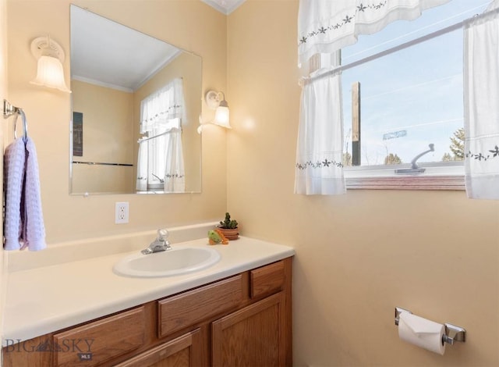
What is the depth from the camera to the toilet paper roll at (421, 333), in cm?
95.8
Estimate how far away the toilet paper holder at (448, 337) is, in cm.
94.4
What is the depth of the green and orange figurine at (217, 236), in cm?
156.7
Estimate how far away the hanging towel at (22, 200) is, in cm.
77.6
